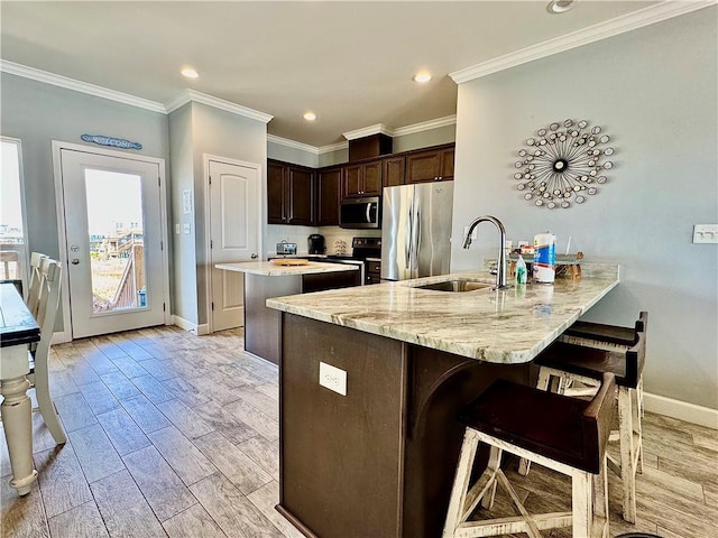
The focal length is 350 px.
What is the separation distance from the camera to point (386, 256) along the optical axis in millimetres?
4113

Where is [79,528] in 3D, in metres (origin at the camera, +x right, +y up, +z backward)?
(-1.07, -0.99, -1.32)

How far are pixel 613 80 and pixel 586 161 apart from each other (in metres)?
0.55

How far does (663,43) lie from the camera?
2201 millimetres

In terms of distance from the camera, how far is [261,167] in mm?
4293

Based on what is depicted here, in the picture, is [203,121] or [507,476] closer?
[507,476]

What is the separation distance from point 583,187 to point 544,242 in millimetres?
863

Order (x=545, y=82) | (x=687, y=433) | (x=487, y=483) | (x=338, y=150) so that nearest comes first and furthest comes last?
(x=487, y=483) < (x=687, y=433) < (x=545, y=82) < (x=338, y=150)

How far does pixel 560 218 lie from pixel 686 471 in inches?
65.3

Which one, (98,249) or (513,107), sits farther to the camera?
(98,249)

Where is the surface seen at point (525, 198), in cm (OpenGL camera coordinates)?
(134, 56, -277)

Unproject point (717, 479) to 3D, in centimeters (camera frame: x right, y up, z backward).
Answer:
(172, -101, -166)

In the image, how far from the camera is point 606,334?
170 centimetres

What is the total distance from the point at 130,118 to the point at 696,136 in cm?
490

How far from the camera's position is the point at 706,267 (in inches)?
83.0

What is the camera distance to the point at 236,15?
230 cm

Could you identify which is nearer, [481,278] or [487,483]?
[487,483]

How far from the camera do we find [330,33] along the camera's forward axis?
249 cm

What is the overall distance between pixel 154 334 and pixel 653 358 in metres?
4.52

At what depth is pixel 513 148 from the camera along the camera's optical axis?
2822 millimetres

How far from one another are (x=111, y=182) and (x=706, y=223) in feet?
16.6

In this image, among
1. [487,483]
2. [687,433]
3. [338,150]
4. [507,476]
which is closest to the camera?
[487,483]

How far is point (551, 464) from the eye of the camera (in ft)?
2.98
